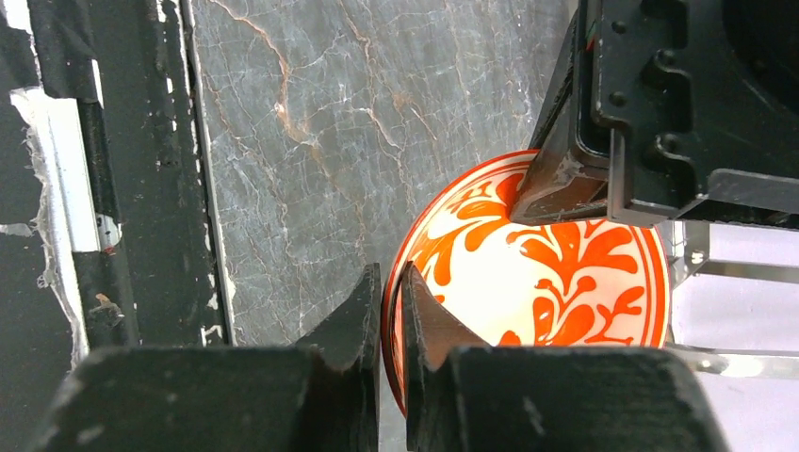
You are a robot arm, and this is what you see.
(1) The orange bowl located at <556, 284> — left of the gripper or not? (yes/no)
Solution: No
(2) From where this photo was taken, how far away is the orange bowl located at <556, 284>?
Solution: The depth is 18.5 centimeters.
